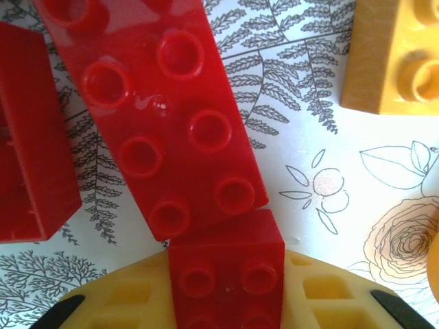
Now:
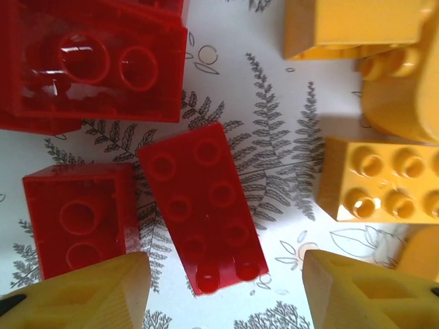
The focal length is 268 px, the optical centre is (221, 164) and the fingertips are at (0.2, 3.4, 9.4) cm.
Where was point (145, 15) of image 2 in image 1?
out of view
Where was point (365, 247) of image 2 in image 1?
[410, 174]
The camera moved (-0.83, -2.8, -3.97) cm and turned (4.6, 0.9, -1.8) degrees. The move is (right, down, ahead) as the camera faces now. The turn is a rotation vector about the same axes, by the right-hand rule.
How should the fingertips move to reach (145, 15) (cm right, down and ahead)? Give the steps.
Match in image 1: out of view, so can't triangulate
Estimated depth: about 7.7 cm
Right of the camera = (x - centre x) * depth / focal length = (145 - 221) * 7.7 / 268 = -2.2 cm
Down from the camera = (y - centre y) * depth / focal length = (15 - 164) * 7.7 / 268 = -4.3 cm
From the fingertips = (right, down, depth) - fingertips = (-2.2, -4.3, 7.7) - (0.2, 3.4, 9.4) = (-2.4, -7.7, -1.7) cm
Between the fingers? no
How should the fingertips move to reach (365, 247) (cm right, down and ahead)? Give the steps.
Match in image 1: (410, 174)
Lens distortion: small
Without the rotation = (410, 174) rotated by (-4.6, -0.9, 1.8) degrees = (404, 201)
Shift in y = 201 - 247 = -46 px
Pixels from centre = 201 - 164 = 37 px
Depth = (focal length * move down - pixels from centre * move ahead) / shift = (268 * (-2.8) - 37 * (-3.97)) / (-46) = (-750.4 - (-146.89)) / (-46) = -603.51 / (-46) = 13.1 cm
Right of the camera = (x - centre x) * depth / focal length = (365 - 221) * 13.1 / 268 = 7.0 cm
Down from the camera = (y - centre y) * depth / focal length = (247 - 164) * 13.1 / 268 = 4.1 cm
From the fingertips = (right, down, depth) - fingertips = (7.0, 4.1, 13.1) - (0.2, 3.4, 9.4) = (6.8, 0.7, 3.7) cm
Between the fingers? no
